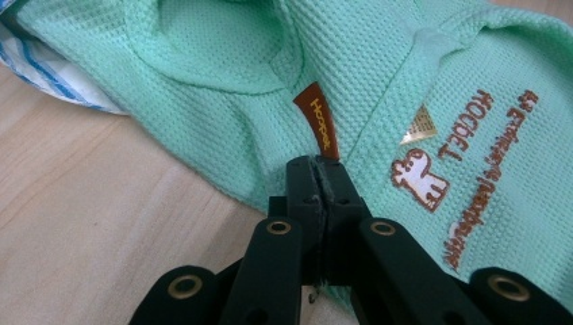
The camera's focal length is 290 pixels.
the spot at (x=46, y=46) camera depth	98 millimetres
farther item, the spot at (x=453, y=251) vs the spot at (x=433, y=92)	the spot at (x=433, y=92)
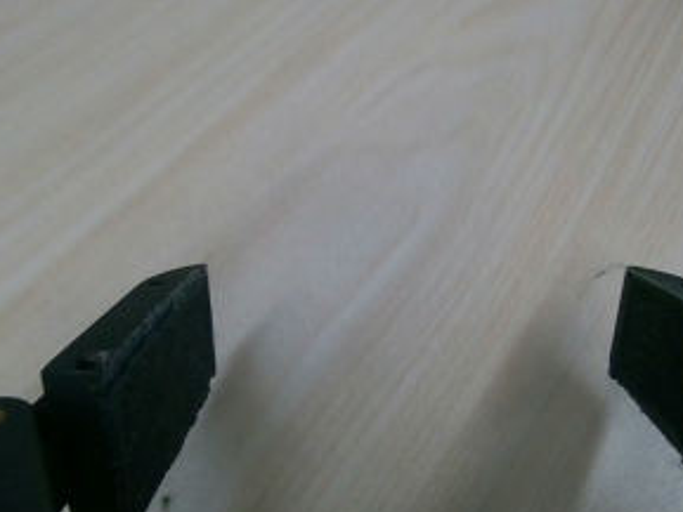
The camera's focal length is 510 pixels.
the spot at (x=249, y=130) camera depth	137 millimetres
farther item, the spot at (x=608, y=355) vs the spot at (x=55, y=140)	the spot at (x=55, y=140)
